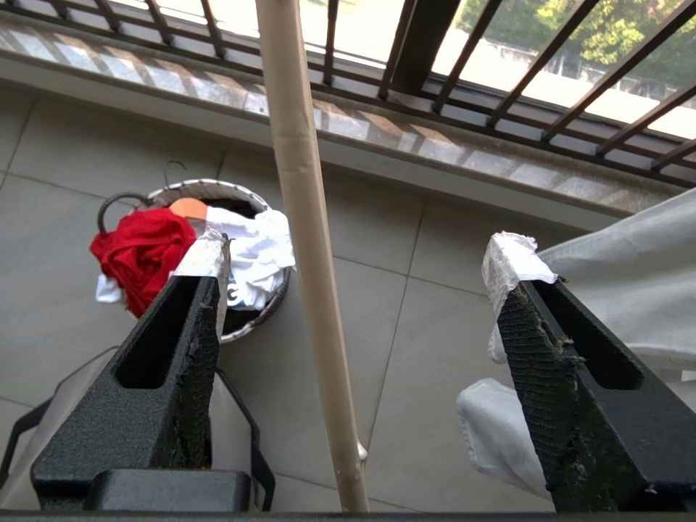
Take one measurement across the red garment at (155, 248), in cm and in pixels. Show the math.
Actual size ≈ 17.2 cm
Edges: (114, 278), (189, 225)
Size in pixels = √((189 - 114)² + (278 - 225)²) = 92 px
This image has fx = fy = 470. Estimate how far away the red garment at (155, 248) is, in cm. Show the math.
Distance from the camera = focal length × actual size / size in pixels = 470 × 17.2 / 92 = 87.9 cm
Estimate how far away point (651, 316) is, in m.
0.508
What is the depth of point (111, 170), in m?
1.351
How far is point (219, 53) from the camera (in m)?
1.055
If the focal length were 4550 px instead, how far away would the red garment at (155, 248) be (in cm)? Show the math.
Distance from the camera = focal length × actual size / size in pixels = 4550 × 17.2 / 92 = 850.7 cm
